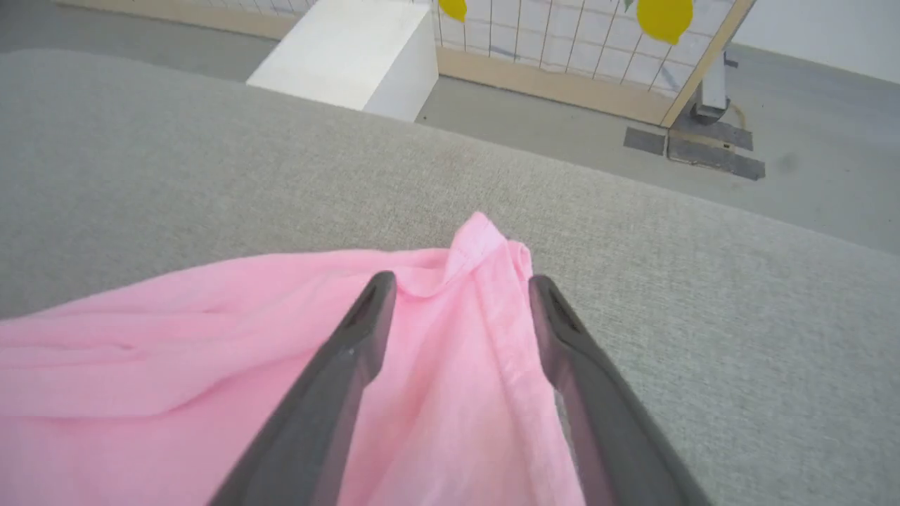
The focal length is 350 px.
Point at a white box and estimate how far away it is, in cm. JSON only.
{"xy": [351, 55], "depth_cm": 56.9}
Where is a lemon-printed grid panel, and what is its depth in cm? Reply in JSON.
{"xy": [598, 42], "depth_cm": 55.7}
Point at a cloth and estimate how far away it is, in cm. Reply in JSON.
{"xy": [175, 393], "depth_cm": 12.8}
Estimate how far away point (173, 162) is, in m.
0.204
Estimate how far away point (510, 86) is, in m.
0.695
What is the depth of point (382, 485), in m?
0.116
